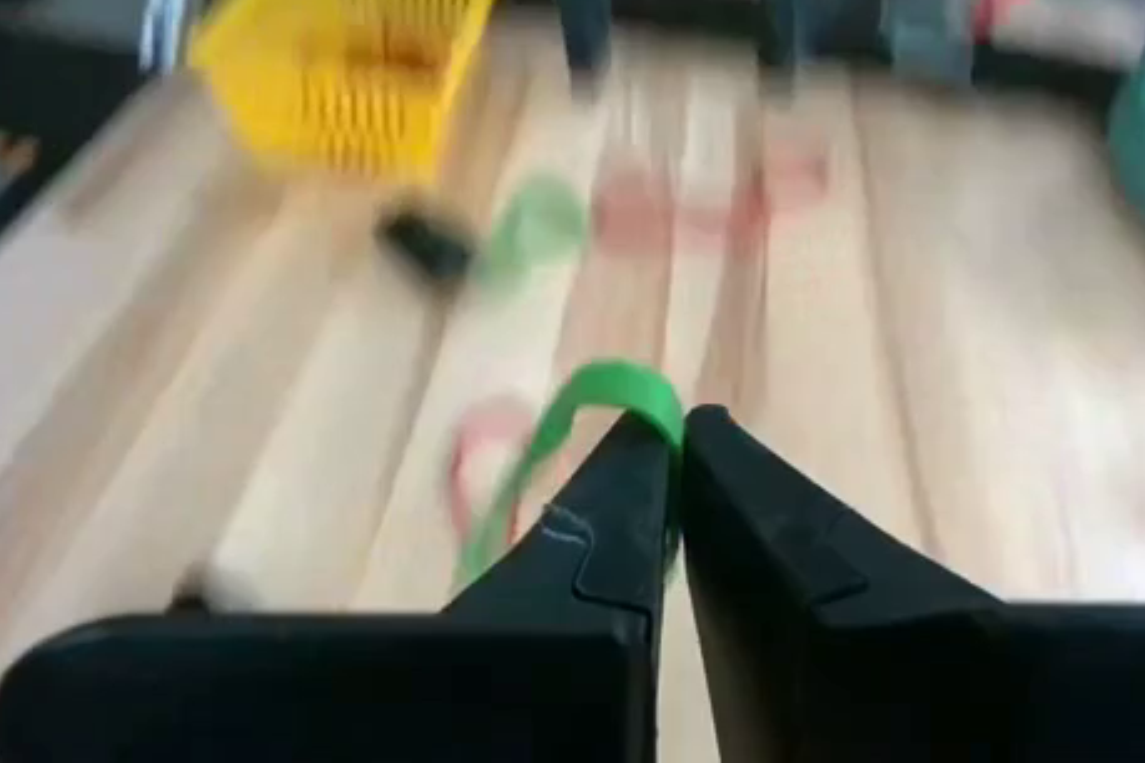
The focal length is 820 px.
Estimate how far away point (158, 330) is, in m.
0.305
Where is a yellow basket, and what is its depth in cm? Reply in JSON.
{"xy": [343, 26], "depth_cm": 45.4}
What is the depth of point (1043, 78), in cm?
50.1
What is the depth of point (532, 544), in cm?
6.8
